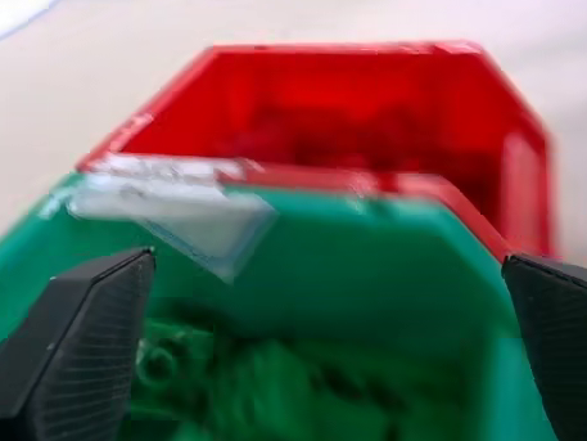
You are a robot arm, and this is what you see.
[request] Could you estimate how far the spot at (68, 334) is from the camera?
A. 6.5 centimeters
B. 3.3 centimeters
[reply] A
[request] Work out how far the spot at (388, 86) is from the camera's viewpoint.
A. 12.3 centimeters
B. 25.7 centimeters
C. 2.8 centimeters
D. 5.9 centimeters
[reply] B
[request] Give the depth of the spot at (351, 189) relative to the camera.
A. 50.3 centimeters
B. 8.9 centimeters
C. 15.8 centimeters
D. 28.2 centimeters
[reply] C
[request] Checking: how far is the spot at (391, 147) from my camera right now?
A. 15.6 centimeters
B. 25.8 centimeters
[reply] B
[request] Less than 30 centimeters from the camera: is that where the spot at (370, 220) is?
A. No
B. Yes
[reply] B
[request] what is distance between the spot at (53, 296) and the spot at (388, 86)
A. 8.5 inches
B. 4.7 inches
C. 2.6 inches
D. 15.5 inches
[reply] A
